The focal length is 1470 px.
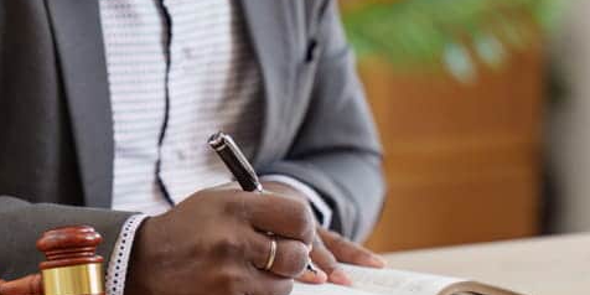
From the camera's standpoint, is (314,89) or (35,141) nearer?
(35,141)

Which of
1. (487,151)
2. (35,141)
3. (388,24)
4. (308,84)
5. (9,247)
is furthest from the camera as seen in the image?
(487,151)

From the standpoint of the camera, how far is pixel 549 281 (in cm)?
173

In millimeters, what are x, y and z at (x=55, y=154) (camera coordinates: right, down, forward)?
(-285, 8, 1738)

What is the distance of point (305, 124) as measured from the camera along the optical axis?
6.92 feet

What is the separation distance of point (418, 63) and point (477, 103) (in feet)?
2.28

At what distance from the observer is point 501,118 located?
4.90 metres

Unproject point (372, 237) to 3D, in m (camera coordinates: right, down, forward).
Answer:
(0.24, 0.28, 4.63)

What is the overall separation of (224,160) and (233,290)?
0.39 ft

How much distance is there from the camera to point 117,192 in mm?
1845

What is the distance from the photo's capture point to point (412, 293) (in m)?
1.48

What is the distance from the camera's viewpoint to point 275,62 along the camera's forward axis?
6.42ft

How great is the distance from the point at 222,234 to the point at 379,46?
9.50 feet

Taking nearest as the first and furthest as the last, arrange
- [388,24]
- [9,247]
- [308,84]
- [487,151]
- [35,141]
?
[9,247], [35,141], [308,84], [388,24], [487,151]

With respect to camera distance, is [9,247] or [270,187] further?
[270,187]

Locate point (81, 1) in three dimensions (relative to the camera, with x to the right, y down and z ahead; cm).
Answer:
(-25, -17, 174)

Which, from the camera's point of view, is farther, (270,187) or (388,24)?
(388,24)

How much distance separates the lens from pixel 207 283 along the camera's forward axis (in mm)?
1330

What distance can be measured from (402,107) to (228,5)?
276 centimetres

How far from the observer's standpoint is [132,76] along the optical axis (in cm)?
184

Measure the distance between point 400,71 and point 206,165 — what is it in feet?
7.69

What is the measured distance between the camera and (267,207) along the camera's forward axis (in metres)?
1.31

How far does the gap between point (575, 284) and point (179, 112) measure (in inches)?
21.5
